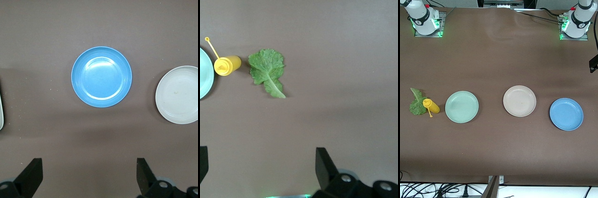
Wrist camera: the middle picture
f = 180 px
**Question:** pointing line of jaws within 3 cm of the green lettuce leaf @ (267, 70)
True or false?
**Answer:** false

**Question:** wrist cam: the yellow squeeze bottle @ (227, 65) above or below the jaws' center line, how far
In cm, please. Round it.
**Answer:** 7 cm up

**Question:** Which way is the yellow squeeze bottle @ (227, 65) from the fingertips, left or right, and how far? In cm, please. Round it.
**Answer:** 11 cm to the left

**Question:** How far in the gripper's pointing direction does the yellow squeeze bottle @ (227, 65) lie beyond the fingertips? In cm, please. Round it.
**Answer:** 31 cm

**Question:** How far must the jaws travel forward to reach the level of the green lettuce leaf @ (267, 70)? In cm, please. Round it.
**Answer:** 43 cm

